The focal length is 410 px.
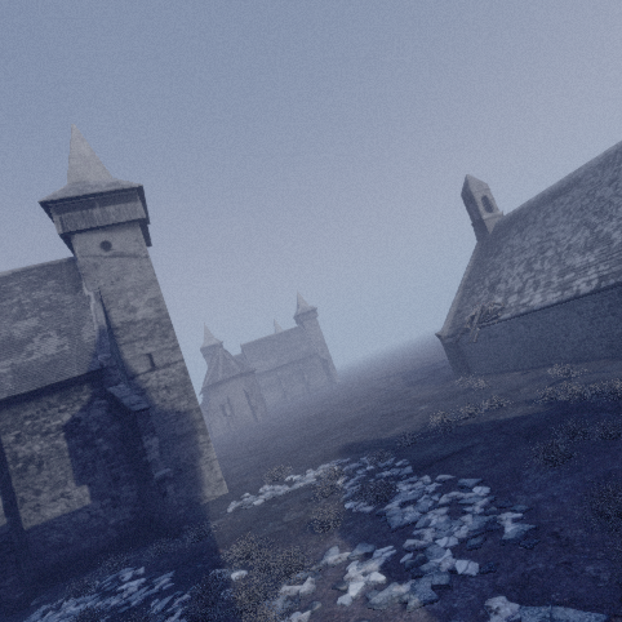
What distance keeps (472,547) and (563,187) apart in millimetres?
22662

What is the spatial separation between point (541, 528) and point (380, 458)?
7.62 metres

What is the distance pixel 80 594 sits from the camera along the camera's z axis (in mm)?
12317

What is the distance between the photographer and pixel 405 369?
5005cm

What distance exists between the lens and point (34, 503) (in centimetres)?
1538

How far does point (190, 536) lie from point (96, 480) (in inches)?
200

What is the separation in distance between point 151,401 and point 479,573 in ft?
53.8

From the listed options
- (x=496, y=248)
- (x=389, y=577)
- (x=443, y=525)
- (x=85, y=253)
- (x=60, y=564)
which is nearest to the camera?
(x=389, y=577)

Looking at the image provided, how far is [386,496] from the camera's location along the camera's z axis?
1076 cm

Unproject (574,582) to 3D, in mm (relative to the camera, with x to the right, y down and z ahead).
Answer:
(3535, 3641, 5267)

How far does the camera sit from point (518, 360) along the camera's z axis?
71.8ft

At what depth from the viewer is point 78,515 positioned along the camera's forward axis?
15602mm

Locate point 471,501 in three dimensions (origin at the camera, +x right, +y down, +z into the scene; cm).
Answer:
(344, 408, 856)

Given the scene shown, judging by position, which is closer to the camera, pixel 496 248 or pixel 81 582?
pixel 81 582

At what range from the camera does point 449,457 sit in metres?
12.1

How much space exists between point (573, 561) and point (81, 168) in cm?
2453

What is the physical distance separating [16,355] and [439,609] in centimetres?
1792

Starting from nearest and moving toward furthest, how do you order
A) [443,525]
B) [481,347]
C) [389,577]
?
[389,577] → [443,525] → [481,347]

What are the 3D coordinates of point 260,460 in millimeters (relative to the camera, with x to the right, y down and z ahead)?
(-3003, 9033, 24924)

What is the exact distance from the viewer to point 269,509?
46.3 ft

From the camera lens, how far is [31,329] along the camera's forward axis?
18091 millimetres

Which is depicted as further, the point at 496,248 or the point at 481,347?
the point at 496,248

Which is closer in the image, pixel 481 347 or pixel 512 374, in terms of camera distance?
pixel 512 374
